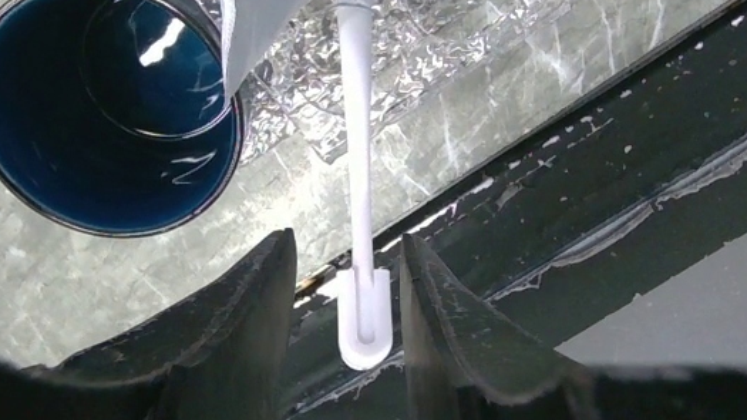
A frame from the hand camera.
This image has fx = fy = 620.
Prompt: To grab the dark blue mug, do I steer left or right?
Response: left

Prompt: Along the approach axis, how far is the dark blue mug ahead of the jaws?
Response: 0.106 meters

